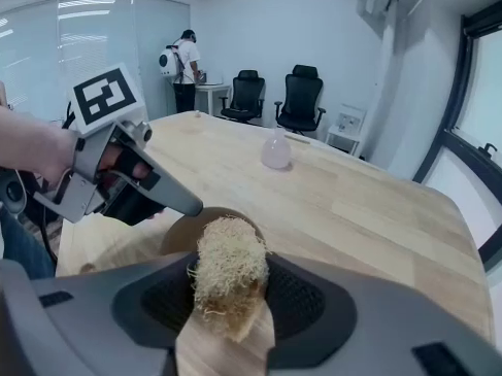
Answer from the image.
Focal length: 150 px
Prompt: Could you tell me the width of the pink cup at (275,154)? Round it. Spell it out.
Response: seven centimetres

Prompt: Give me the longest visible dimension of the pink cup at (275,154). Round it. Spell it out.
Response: ten centimetres

